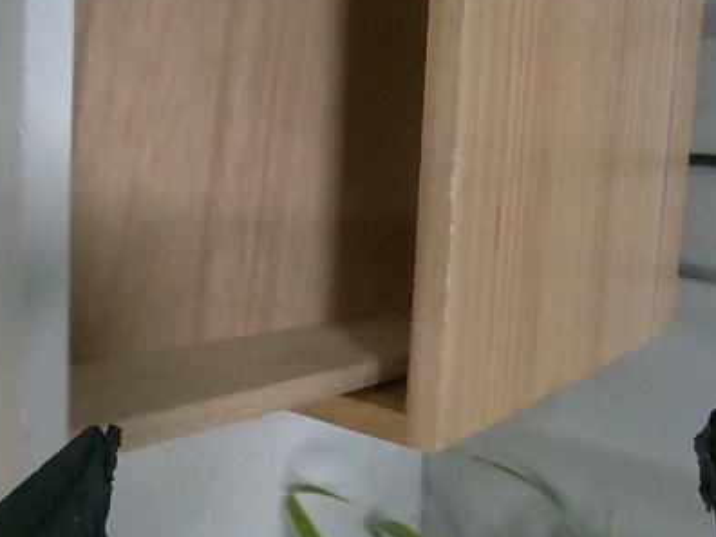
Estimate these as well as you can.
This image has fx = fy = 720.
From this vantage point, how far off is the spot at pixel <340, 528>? About 53.3cm
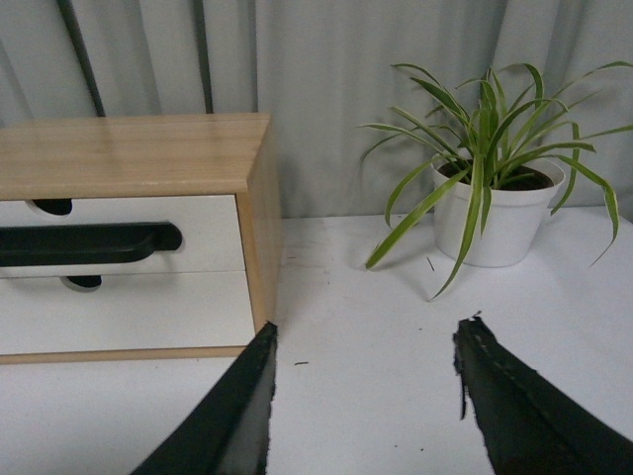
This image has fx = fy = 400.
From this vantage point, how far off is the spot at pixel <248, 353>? About 8.6cm
